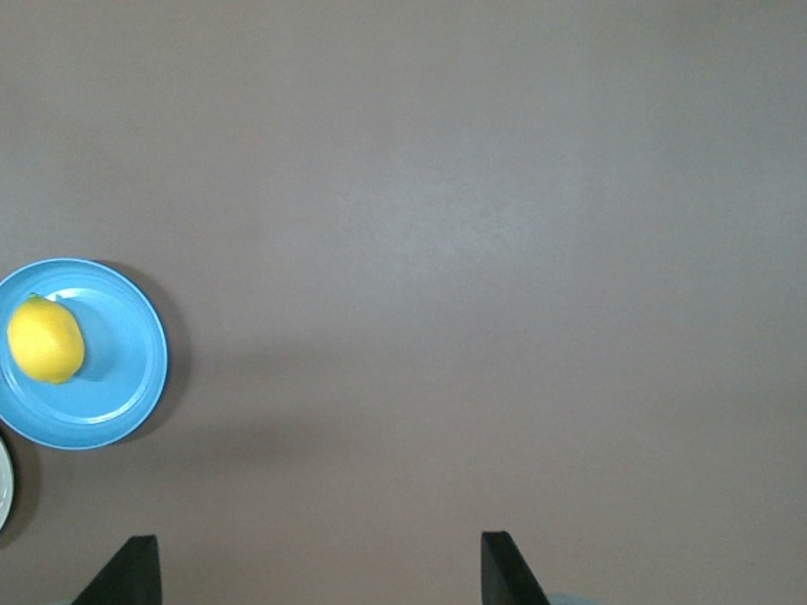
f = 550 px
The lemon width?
Approximately 0.077 metres
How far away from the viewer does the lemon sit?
Approximately 0.511 metres
